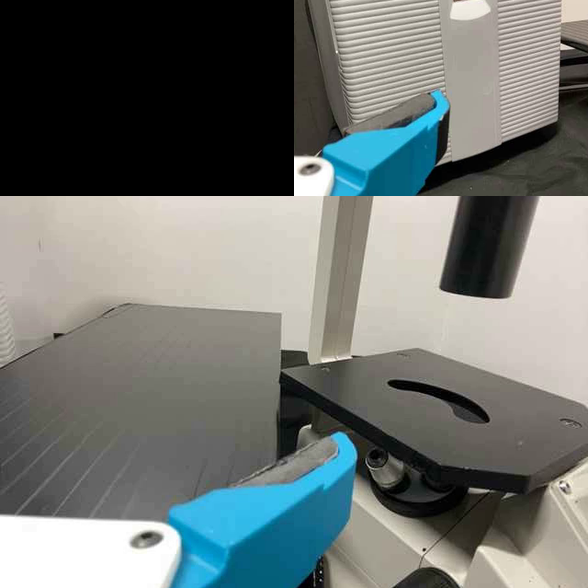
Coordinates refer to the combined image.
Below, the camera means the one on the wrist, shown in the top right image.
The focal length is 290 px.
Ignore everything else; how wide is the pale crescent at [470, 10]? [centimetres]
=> 2.2 centimetres
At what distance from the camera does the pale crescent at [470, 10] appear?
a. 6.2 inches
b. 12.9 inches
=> b
